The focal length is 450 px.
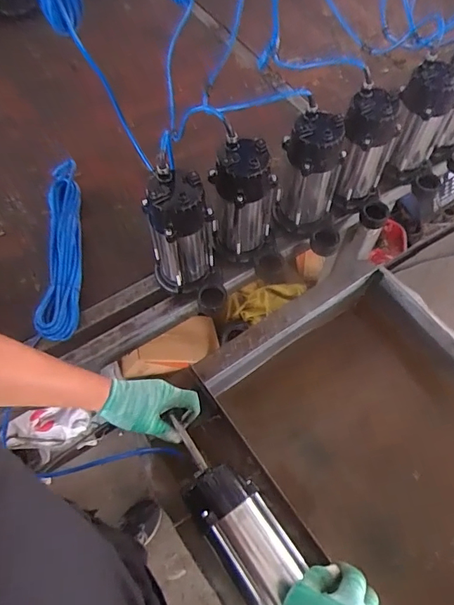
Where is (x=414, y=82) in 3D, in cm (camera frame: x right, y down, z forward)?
(34.4, -40.4, 82.8)

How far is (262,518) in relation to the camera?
1.954ft

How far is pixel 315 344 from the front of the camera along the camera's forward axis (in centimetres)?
95.1

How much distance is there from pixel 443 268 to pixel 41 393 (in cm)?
168.5

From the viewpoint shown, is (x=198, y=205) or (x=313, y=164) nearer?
(x=198, y=205)

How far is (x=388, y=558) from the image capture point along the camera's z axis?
0.837 metres

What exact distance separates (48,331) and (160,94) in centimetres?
79.3

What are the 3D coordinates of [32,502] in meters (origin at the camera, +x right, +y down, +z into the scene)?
(-0.157, 0.162, 0.361)

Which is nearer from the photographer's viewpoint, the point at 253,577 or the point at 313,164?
the point at 253,577

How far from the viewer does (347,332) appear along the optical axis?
0.938 m

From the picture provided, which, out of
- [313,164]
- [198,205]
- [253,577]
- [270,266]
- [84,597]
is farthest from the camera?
[270,266]

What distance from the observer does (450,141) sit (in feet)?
3.301

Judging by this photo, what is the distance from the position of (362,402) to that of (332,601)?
1.715ft

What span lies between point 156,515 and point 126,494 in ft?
0.420

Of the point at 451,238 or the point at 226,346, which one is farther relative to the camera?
the point at 451,238

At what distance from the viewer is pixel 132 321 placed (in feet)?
2.657

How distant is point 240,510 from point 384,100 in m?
0.703

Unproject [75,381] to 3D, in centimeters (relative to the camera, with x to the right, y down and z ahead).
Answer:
(-19.9, 10.4, 58.9)

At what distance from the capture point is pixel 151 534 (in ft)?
4.186

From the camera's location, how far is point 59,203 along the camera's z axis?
2.936 feet

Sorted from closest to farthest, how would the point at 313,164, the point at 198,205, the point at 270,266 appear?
1. the point at 198,205
2. the point at 313,164
3. the point at 270,266

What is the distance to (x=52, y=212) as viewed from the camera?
886 mm

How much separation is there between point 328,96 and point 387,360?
69.7 centimetres
